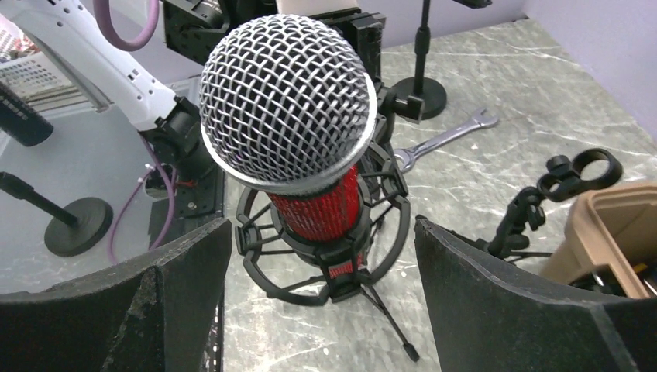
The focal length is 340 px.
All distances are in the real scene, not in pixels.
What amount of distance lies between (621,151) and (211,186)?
2.219 feet

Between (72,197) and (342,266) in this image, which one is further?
(72,197)

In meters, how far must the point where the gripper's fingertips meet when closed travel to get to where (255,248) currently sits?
0.05

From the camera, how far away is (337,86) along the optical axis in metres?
0.08

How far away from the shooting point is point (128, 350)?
0.249 ft

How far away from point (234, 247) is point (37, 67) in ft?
2.37

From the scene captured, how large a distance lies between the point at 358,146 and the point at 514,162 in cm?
53.8

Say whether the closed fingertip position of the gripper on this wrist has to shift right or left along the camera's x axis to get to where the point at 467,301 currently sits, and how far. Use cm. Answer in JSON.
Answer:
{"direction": "right", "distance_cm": 4.1}

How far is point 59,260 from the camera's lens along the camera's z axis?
21.51 inches

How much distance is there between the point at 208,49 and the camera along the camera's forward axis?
31.4 cm

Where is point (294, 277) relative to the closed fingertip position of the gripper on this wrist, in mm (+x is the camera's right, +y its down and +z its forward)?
(-51, 115, 332)

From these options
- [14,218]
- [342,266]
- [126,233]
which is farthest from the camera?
[14,218]

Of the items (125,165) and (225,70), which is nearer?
(225,70)

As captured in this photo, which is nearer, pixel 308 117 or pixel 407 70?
pixel 308 117

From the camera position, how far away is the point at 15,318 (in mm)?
50

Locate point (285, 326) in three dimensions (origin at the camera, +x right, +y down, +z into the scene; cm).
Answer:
(-6.5, 18.8, 44.4)

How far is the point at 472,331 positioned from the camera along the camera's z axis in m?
0.09

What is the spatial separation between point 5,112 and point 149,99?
1.437 ft

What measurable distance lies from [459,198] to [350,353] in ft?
0.91

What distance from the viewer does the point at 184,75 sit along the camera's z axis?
2.580ft

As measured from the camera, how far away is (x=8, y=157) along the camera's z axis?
71.3 cm

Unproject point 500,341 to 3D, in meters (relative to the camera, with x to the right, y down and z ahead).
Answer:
(0.036, 0.034, 0.071)

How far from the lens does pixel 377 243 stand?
1.607 ft

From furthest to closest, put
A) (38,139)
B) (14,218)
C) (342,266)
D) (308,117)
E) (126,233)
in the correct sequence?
(38,139), (14,218), (126,233), (342,266), (308,117)

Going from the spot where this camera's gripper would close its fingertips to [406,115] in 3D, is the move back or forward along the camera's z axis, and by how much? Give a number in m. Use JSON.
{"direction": "forward", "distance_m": 0.058}

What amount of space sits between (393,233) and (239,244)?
34.8 cm

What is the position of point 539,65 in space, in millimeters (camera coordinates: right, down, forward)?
(410, -238, 666)
